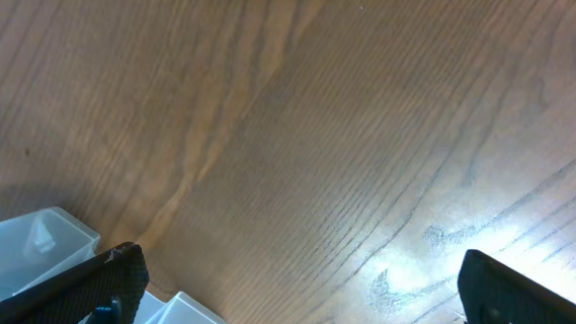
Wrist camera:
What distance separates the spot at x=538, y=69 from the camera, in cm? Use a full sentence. Seen from the camera, the spot at x=538, y=69 lies at a depth of 22.6 centimeters.
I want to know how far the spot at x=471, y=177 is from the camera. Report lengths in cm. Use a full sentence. Measured from the camera, the spot at x=471, y=177 is 25.5 centimeters away.
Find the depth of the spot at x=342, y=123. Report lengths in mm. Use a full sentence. The range from the camera to the spot at x=342, y=123 is 267 millimeters.
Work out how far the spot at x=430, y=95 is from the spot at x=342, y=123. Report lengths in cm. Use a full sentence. Between the spot at x=430, y=95 and the spot at x=342, y=123, the distance is 7.0 centimeters.
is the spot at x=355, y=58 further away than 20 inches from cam nope
